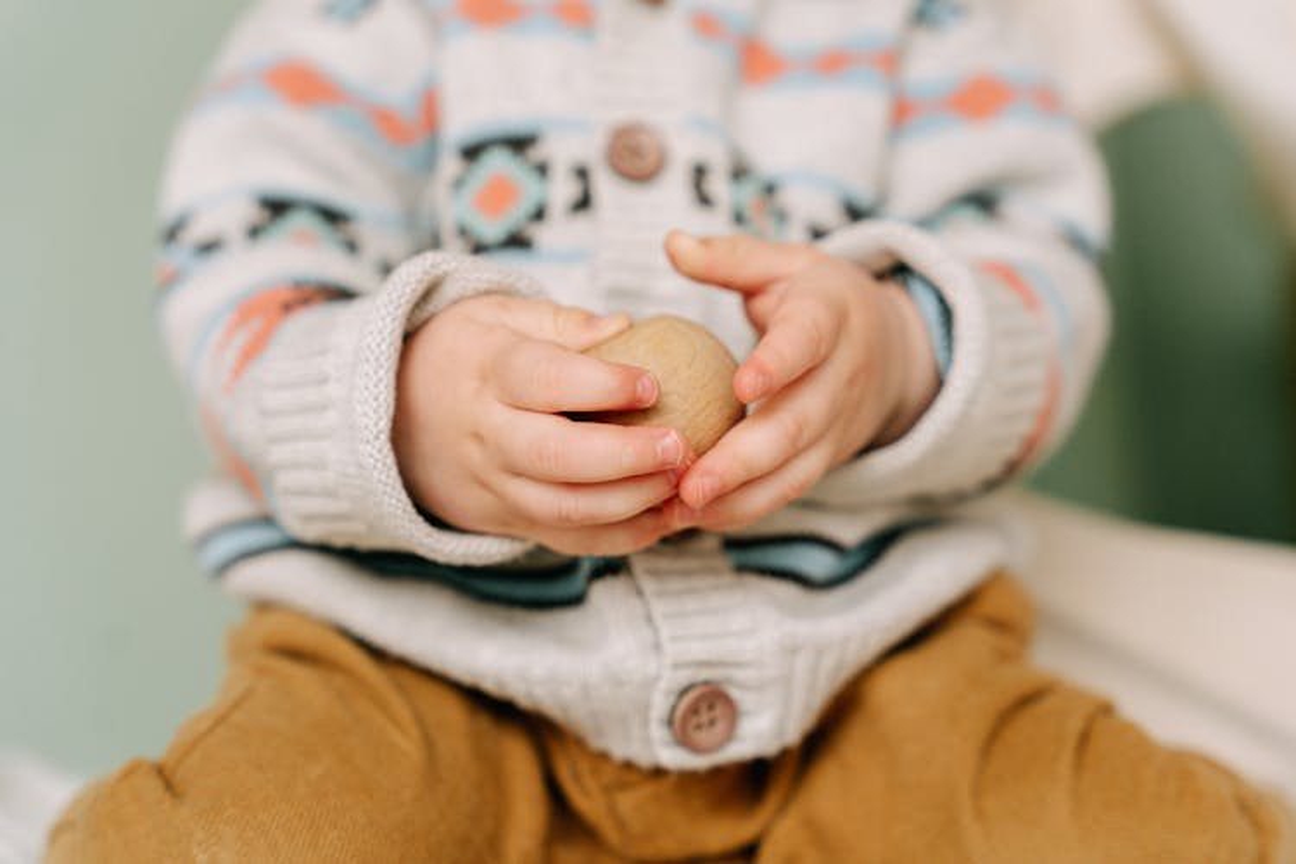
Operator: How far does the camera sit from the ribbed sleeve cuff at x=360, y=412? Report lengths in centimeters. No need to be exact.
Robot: Roughly 57 cm
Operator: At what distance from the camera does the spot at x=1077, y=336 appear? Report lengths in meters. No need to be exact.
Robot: Roughly 0.72 m
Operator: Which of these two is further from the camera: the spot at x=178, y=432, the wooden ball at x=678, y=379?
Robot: The spot at x=178, y=432
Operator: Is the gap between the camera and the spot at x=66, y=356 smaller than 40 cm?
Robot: No
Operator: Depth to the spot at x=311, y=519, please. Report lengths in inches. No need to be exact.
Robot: Roughly 24 in
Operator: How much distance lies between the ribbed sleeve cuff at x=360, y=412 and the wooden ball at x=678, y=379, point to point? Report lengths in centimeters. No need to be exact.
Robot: Roughly 9 cm
